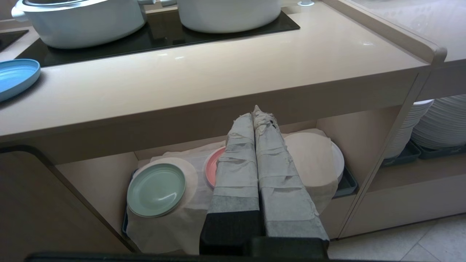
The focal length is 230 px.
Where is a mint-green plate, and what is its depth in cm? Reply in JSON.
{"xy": [157, 186], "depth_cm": 76.4}
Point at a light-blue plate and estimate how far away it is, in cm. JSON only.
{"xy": [20, 70], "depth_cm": 55.6}
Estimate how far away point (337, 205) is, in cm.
80.9
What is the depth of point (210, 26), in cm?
61.6
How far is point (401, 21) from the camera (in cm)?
62.1
